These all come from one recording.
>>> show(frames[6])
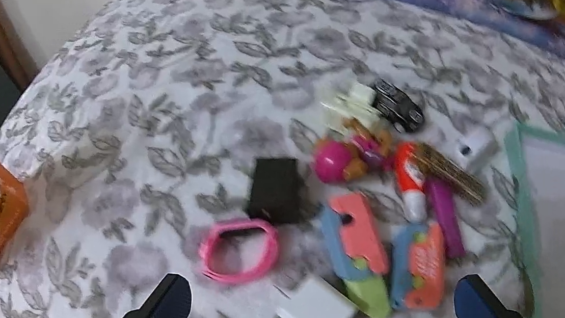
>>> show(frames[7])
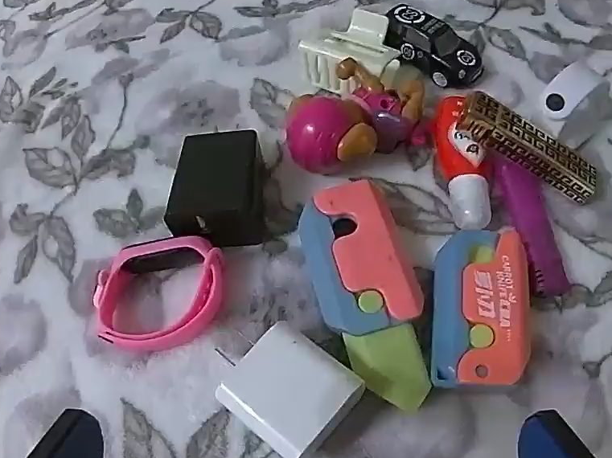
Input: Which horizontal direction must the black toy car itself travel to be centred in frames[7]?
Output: Left.
